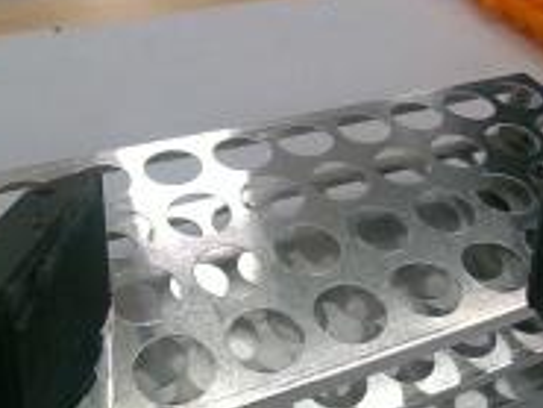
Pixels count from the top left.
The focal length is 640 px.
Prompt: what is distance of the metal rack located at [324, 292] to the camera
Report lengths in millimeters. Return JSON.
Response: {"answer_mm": 167}

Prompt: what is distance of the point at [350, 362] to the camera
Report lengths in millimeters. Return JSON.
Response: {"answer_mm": 152}

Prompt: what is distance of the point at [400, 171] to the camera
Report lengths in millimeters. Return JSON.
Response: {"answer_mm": 207}

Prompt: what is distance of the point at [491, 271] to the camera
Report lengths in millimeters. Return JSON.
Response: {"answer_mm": 178}

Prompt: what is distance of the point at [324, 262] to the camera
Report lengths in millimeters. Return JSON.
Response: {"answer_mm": 174}

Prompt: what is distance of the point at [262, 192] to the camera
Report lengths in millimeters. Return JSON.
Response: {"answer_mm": 194}

